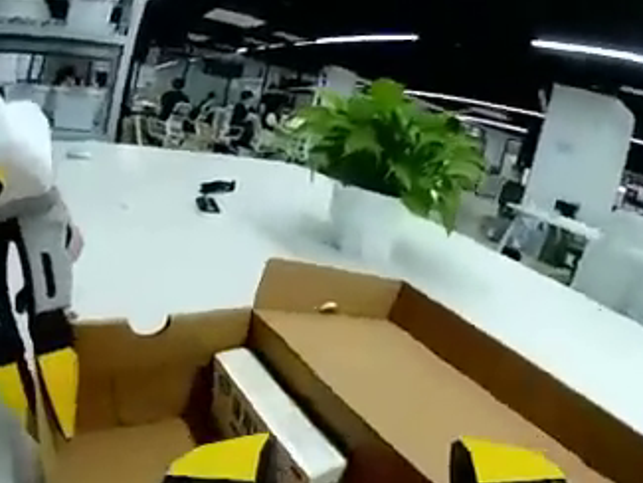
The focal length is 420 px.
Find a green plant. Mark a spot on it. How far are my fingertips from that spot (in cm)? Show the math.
Where the fingertips would meet: pixel (382, 424), depth ≈ 12.8 cm
Green plant: pixel (376, 141), depth ≈ 69.2 cm
Forward = object depth - fingertip depth = 69.2 - 12.8 = 56.4 cm
Right of the fingertips ≈ 3.7 cm
Down from the fingertips ≈ -24.6 cm
Total distance = √(forward² + right² + down²) = √(56.4² + 3.7² + (-24.6)²) = 61.6 cm
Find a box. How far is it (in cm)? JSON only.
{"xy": [248, 402], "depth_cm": 23.1}
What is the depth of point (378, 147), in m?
0.69
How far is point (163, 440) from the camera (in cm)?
25.2
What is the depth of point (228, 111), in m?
5.17
